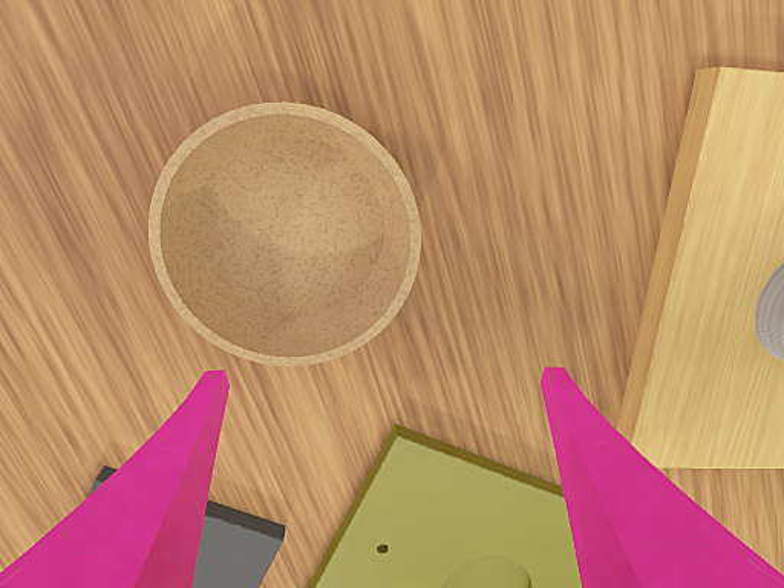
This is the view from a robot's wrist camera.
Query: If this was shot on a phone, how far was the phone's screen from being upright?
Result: roughly 71°
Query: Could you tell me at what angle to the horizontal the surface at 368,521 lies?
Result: roughly 0°
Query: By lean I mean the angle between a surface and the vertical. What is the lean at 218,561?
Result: roughly 90°
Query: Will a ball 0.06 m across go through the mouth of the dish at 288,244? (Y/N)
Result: Y
